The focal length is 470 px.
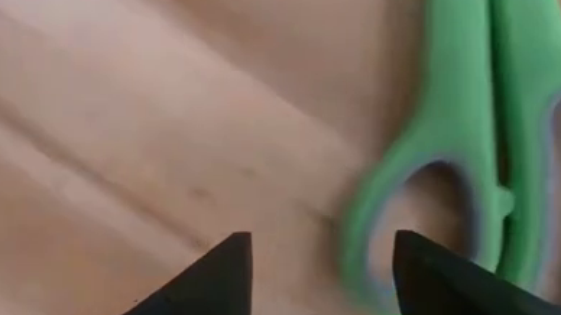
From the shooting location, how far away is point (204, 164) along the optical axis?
0.12 meters

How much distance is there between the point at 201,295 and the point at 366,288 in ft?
0.20

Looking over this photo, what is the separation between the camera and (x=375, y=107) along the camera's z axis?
113 mm

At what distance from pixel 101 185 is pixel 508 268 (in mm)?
106

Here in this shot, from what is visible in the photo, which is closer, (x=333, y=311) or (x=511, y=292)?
(x=511, y=292)

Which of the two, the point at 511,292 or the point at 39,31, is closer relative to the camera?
the point at 511,292

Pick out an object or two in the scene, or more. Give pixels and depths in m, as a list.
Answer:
- table [31, 97]: 0.116 m
- green-handled scissors [508, 139]: 0.112 m

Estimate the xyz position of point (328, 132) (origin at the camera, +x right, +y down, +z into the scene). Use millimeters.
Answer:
(12, -6, 114)

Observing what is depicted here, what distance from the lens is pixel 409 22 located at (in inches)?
4.29

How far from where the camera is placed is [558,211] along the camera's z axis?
11.5 cm

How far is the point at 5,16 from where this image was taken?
113 mm

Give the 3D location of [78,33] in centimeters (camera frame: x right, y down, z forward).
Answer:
(-4.8, -3.0, 11.3)

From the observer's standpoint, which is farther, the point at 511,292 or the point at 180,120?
the point at 180,120

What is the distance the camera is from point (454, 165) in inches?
4.43

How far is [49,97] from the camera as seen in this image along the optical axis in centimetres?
11.6

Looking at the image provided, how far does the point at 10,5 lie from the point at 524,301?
12.4cm

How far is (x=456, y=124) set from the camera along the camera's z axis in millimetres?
110
